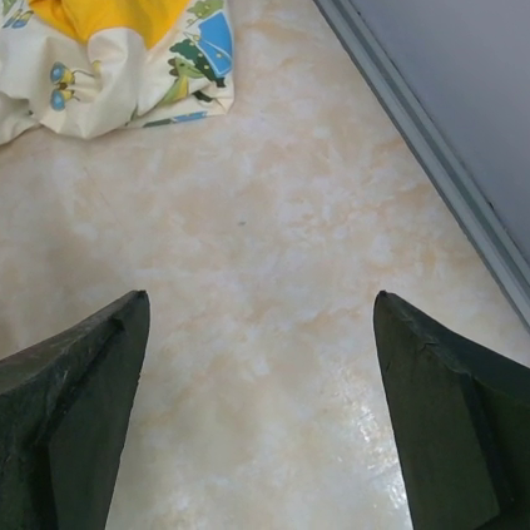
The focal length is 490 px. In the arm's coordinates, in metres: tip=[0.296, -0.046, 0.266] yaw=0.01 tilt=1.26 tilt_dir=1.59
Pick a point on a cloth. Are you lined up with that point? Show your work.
Cloth: at (108, 38)
Where the gripper would land if lowered straight down: (270, 382)
Gap right in the image ≈ -0.129 m
Gap up in the image ≈ 0.249 m
Image right, in the arm's axes = (cos(yaw), sin(yaw)) = (cos(0.01), sin(0.01)) = (1.000, 0.010)
Image up, in the arm's axes = (-sin(yaw), cos(yaw)) = (-0.010, 1.000)
Move = gap right * image right + gap up * image up = -0.129 * (1.000, 0.010) + 0.249 * (-0.010, 1.000) = (-0.131, 0.248) m
New position = tip + move = (0.296, -0.046) + (-0.131, 0.248) = (0.165, 0.202) m
Length of the move = sqrt((-0.131)^2 + 0.248^2) = 0.280 m
Lined up (within 0.02 m)? 0.280 >= 0.02, so no
